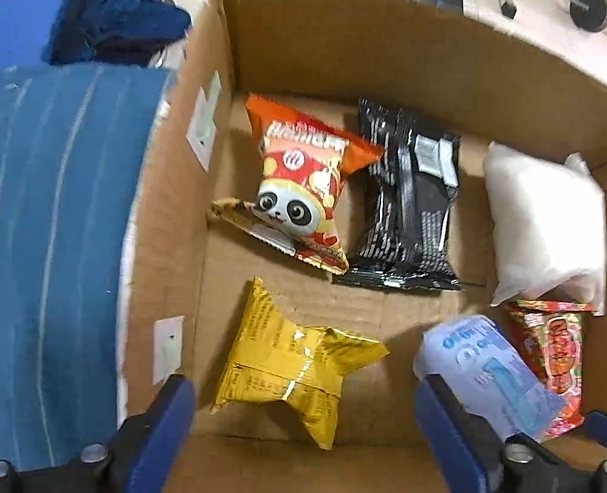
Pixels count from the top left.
Query: Between the surface at (x=485, y=74) and the surface at (x=366, y=174), how far is it? Round it.
Result: ~0.10 m
Query: For the surface at (x=298, y=53) and the surface at (x=530, y=423), which is farther from the camera?
Result: the surface at (x=298, y=53)
Query: Does the gap between the lens and the surface at (x=0, y=276) exceed 0.1 m? Write 1 for yes and 0 for no.
Result: 1
Query: Less than 0.1 m from the camera: is that where the surface at (x=4, y=307) is? Write 1 for yes and 0 for no.
Result: 0
Query: Report the point-to-point distance between the surface at (x=0, y=276) and the surface at (x=4, y=307). Round it.
Result: ~0.02 m
Query: Calculate the distance from the surface at (x=334, y=374) to the surface at (x=530, y=423). Round it.
Result: ~0.11 m
Query: Looking at this photo, what's the depth of the surface at (x=366, y=174)? Round it.
Result: ~0.22 m
Query: The surface at (x=334, y=374) — depth? Round it.
Result: ~0.20 m
